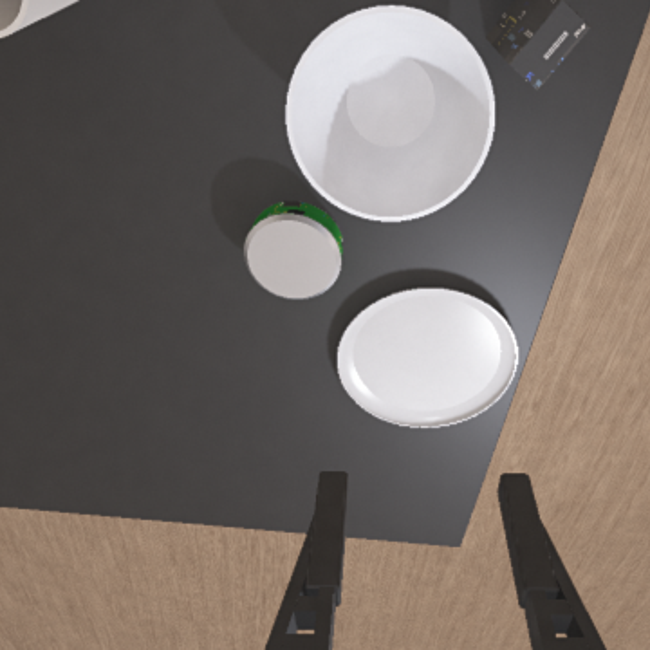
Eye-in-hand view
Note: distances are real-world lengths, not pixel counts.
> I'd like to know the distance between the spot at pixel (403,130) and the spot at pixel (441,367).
25.1 centimeters
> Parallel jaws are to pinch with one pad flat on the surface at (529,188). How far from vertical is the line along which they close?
0°
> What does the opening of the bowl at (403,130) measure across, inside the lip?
13.6 centimeters
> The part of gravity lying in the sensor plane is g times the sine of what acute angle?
36°
